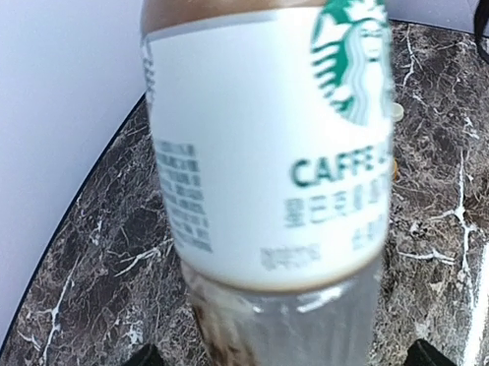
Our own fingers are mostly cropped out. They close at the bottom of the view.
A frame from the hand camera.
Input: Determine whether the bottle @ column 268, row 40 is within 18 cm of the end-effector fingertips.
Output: Yes
